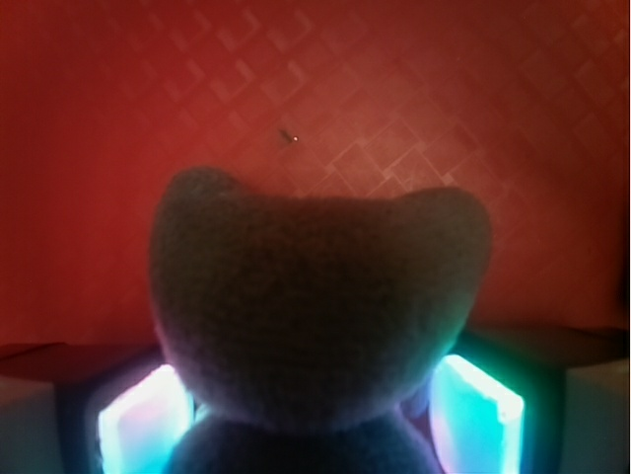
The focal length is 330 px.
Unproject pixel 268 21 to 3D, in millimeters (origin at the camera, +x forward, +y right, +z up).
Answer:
(71, -7, 50)

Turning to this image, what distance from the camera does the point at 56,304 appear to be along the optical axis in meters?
0.08

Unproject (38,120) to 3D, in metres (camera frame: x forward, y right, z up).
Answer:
(0.082, -0.071, 0.033)

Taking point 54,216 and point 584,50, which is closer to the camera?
point 584,50

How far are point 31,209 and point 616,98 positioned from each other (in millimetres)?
145

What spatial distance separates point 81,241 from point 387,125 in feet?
0.26

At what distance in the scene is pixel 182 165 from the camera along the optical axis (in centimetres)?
7.6

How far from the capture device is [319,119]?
0.07 m

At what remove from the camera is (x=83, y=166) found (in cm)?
8.0

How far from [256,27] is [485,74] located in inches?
2.00

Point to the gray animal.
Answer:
[315, 327]

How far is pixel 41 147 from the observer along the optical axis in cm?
8.2

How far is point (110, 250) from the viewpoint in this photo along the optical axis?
80 mm

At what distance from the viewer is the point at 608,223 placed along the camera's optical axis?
0.207ft

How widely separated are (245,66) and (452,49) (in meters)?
0.04

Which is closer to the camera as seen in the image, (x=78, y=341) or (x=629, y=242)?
(x=629, y=242)

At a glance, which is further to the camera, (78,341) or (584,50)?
(78,341)

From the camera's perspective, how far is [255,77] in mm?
72
